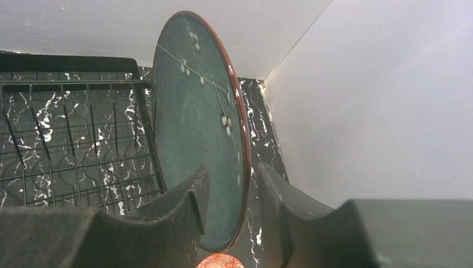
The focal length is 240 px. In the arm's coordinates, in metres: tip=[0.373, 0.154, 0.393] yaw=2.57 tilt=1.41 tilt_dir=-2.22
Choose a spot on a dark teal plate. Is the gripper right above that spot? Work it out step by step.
Dark teal plate: pixel (202, 136)
Spot straight below the gripper: (147, 239)
Gap right in the image ~ -0.002 m
Gap up in the image ~ 0.044 m
Image right, in the arm's axes = (cos(yaw), sin(yaw)) = (cos(2.57), sin(2.57)) = (-0.841, 0.541)
Image up, in the arm's axes = (-sin(yaw), cos(yaw)) = (-0.541, -0.841)
Move = gap right * image right + gap up * image up = -0.002 * (-0.841, 0.541) + 0.044 * (-0.541, -0.841) = (-0.022, -0.038) m
Target = tip + move = (0.373, 0.154) + (-0.022, -0.038) = (0.351, 0.116) m
Distance to move = sqrt((-0.022)**2 + (-0.038)**2) = 0.044 m
Lined up (within 0.02 m)? 0.044 >= 0.02, so no
